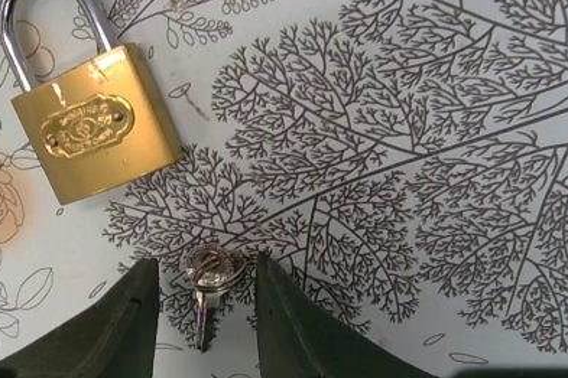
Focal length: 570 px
Is the brass padlock on the gripper's line, within 0.72in? True or false?
False.
How far ahead, along the approach direction, is the brass padlock from the gripper fingers?
0.9in from the fingertips.
